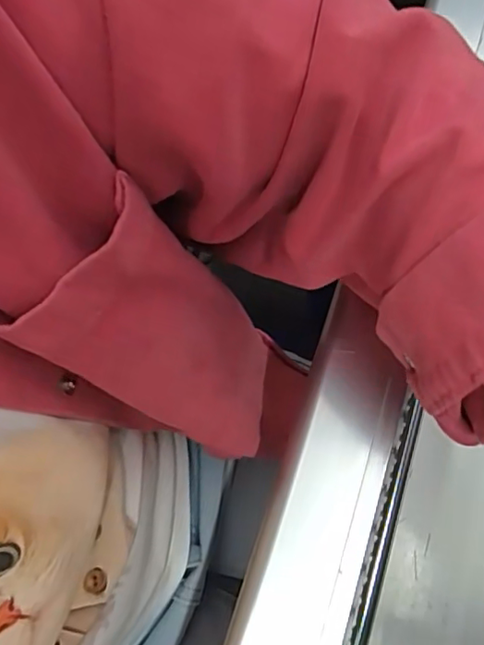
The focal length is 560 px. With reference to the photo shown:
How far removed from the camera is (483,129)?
0.165m

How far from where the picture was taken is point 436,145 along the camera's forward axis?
6.55 inches

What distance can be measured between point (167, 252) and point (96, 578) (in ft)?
0.574

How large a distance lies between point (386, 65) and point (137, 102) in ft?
0.243

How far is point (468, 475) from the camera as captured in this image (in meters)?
0.338

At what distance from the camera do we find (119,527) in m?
0.301

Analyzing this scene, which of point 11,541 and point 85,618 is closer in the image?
point 11,541

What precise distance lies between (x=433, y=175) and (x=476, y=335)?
5.2cm

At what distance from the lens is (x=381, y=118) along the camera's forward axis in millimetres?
171

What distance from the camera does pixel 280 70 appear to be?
0.173m

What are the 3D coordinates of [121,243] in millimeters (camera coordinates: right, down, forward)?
(-33, -22, 179)

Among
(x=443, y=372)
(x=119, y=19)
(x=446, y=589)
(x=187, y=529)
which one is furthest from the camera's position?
(x=187, y=529)

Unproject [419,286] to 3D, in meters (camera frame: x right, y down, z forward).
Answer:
(0.061, -0.012, 0.181)

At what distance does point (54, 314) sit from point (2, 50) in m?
0.070

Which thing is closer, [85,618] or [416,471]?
[85,618]

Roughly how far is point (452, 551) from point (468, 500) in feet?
0.113

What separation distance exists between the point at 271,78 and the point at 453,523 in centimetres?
29.2

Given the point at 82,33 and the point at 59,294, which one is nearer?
the point at 82,33

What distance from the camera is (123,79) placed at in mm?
159

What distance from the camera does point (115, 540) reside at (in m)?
0.299

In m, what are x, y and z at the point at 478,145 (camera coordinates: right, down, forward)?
(0.073, -0.054, 0.164)

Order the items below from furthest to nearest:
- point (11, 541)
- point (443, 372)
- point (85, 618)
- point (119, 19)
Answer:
point (85, 618) > point (11, 541) > point (443, 372) > point (119, 19)

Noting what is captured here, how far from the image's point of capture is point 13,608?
8.83 inches
